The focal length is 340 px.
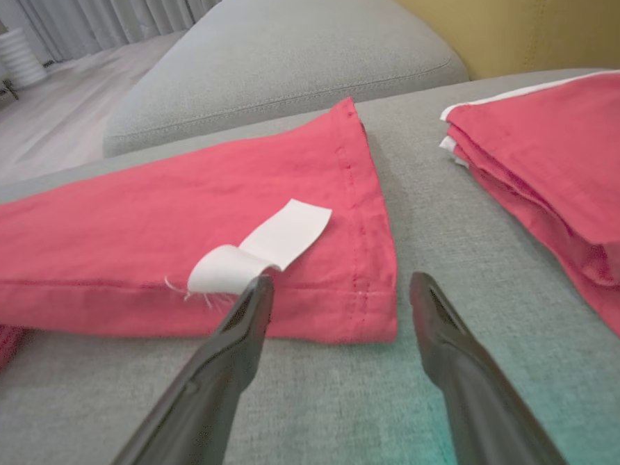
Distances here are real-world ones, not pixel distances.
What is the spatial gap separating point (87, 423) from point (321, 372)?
8.5cm

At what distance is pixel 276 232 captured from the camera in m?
0.14

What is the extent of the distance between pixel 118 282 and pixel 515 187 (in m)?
0.16

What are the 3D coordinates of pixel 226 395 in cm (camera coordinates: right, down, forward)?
(-1.8, 3.5, 7.2)

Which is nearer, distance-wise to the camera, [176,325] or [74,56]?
[176,325]

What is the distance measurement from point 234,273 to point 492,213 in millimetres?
122

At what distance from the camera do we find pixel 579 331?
4.29 inches

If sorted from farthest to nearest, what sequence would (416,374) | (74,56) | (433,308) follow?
1. (74,56)
2. (416,374)
3. (433,308)

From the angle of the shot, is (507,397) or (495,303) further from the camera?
(495,303)

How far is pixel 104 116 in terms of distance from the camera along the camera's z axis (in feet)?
5.70

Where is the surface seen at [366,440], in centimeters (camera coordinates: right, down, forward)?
(1.7, 6.4, 9.9)

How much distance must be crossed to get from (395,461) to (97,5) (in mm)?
4011

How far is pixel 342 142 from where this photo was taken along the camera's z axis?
0.578 ft

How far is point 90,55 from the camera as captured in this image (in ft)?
10.39

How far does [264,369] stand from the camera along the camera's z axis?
0.12 metres

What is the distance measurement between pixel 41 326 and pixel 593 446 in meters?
0.19

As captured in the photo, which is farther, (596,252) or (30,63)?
(30,63)

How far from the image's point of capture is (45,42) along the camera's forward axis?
3217 mm

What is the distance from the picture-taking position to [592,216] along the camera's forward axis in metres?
0.11

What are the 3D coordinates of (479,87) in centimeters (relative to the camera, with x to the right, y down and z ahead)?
(14.9, -12.8, 29.8)

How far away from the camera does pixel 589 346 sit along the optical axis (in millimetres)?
104

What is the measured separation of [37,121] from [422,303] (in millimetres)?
2452

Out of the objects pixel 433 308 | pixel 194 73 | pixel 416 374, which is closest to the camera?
pixel 433 308
